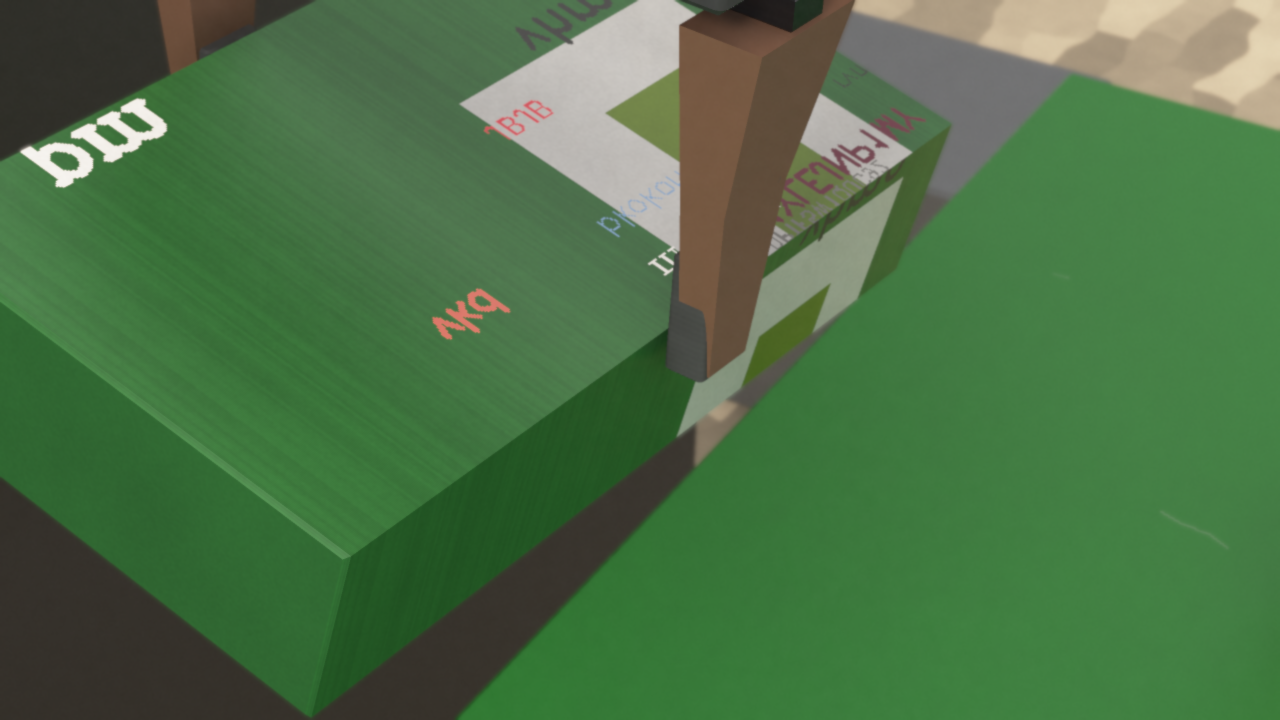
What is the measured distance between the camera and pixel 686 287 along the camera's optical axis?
468 mm

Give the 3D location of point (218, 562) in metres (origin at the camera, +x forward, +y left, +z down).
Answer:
(0.440, 0.064, 0.031)

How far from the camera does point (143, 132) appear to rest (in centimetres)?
48.2

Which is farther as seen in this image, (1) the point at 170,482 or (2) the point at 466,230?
(2) the point at 466,230

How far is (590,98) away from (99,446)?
120 mm

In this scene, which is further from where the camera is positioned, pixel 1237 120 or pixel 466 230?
pixel 1237 120

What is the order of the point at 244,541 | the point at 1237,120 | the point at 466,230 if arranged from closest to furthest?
the point at 244,541 < the point at 466,230 < the point at 1237,120

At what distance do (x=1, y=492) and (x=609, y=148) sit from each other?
1.268ft

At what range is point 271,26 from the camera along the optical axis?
20.15 inches

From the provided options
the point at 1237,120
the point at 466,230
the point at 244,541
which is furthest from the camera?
the point at 1237,120

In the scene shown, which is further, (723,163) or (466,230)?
(466,230)

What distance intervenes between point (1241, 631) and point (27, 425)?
18.13 inches

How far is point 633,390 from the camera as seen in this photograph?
48.0cm

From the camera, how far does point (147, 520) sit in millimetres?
446

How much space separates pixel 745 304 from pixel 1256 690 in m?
0.375

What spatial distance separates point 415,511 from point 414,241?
6.2 centimetres

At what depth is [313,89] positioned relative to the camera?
50.1 centimetres

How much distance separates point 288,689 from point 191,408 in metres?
0.046

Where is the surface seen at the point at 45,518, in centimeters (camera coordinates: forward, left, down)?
(86.7, 17.7, 4.7)

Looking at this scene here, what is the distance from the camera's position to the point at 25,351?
0.446m

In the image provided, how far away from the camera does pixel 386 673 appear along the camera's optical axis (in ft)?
3.606

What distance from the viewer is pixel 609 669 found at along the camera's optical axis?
80.3 cm

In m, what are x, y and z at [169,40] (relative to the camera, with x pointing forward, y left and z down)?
(0.517, 0.084, -0.057)
